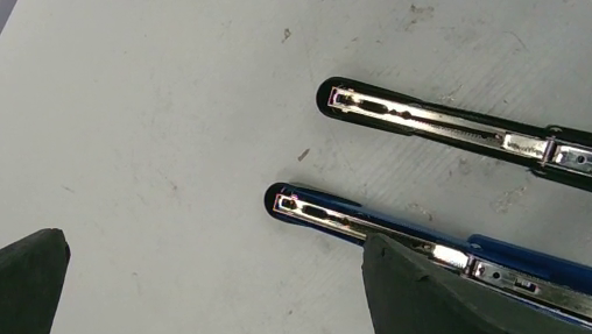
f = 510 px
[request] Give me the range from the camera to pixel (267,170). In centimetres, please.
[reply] That's 40.1 centimetres.
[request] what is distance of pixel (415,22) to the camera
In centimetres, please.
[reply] Somewhere near 35.4 centimetres.
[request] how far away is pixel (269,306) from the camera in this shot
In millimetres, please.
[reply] About 403 millimetres.
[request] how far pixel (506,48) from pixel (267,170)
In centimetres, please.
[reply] My estimate is 18.3 centimetres.
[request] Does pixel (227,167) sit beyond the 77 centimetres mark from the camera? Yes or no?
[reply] No.
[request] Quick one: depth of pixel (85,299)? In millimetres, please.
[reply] 485 millimetres or so.
